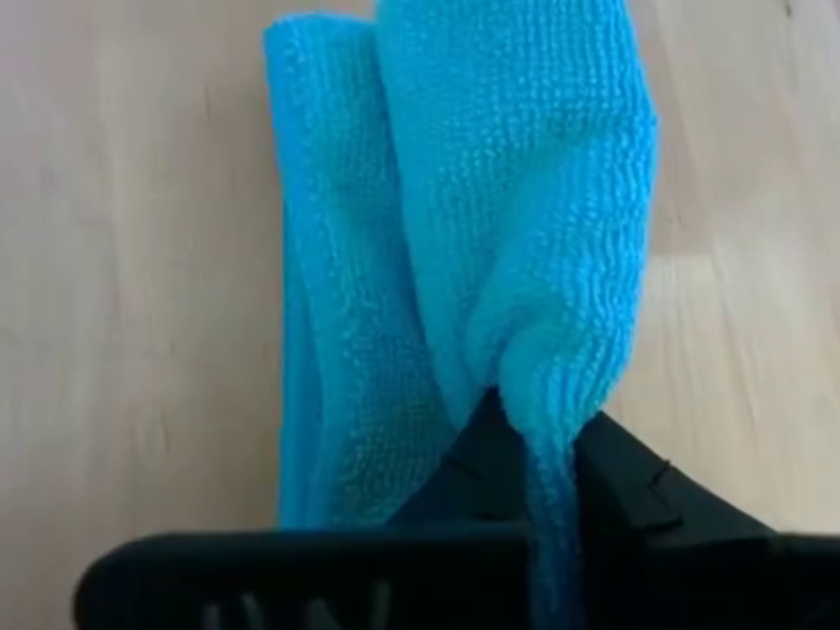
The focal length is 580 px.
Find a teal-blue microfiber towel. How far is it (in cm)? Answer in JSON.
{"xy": [465, 121], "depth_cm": 10.6}
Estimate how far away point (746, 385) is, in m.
0.16
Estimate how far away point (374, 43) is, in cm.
11.4
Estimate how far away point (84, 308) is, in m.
0.09
